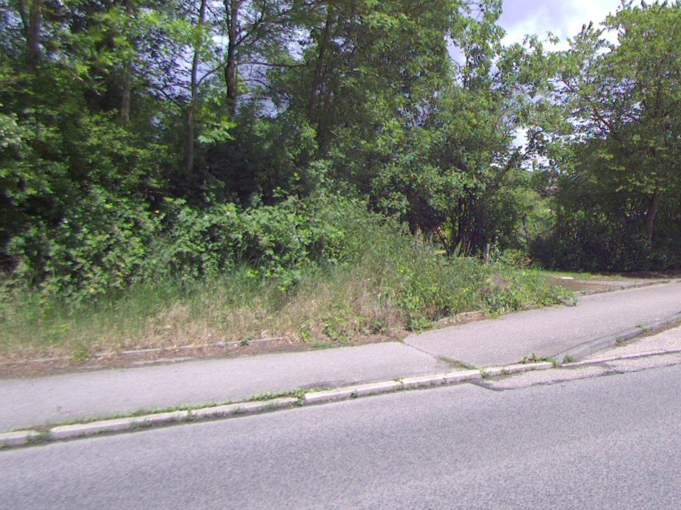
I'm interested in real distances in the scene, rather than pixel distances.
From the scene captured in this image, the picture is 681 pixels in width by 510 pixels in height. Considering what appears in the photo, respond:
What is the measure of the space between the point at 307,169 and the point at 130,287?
4056 millimetres

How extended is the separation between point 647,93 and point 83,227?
2182cm

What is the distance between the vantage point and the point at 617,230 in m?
24.8

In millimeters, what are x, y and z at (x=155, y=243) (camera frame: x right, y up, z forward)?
(-2573, 176, 9067)

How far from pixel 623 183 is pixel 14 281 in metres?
21.3

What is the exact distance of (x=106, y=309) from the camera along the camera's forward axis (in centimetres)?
802

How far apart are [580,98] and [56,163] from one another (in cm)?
1983

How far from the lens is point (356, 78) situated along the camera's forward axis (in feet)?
44.3

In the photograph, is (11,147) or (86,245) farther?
(11,147)

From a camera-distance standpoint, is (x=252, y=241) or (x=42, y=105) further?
(x=252, y=241)

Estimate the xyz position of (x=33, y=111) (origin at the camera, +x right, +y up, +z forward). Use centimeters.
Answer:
(-441, 204, 947)

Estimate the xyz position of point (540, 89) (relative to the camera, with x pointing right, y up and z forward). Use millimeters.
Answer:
(8341, 6656, 23872)

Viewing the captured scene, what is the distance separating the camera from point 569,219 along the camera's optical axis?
987 inches

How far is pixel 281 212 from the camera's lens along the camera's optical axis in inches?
365

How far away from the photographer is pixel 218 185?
10.3 m

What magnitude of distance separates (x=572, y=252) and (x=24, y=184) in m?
21.6

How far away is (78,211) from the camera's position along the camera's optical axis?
893 centimetres

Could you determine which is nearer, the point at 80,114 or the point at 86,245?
the point at 86,245

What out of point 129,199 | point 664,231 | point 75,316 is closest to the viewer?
point 75,316

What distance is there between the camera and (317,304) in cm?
881

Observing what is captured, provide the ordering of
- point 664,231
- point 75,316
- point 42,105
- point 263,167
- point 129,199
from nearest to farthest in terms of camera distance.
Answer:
point 75,316, point 42,105, point 129,199, point 263,167, point 664,231

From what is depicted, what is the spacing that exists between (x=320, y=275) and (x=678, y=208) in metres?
22.5

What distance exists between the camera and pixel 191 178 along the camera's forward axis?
1023cm
